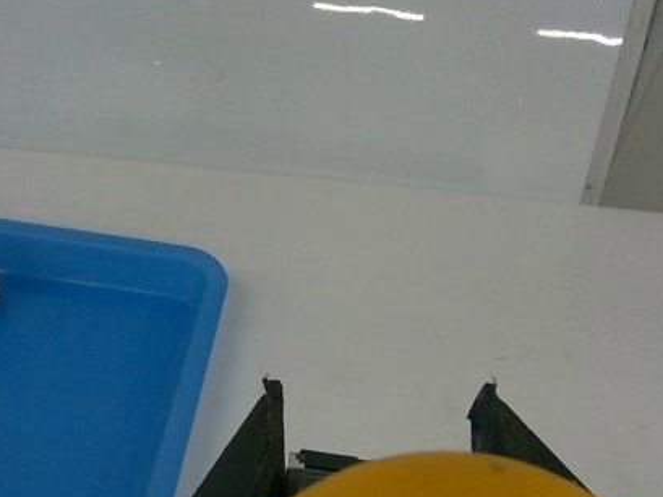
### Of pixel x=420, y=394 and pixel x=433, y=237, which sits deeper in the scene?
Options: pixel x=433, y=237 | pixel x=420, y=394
pixel x=433, y=237

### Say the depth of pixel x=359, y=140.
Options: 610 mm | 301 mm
610 mm

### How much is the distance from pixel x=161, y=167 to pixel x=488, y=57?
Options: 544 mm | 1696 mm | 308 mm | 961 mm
308 mm

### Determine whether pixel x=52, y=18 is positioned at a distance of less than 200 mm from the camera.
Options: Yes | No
No

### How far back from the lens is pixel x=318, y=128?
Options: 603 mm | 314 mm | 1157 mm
603 mm

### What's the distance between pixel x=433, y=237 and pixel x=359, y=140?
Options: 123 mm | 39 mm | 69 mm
123 mm

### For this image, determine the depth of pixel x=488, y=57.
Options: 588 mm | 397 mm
588 mm

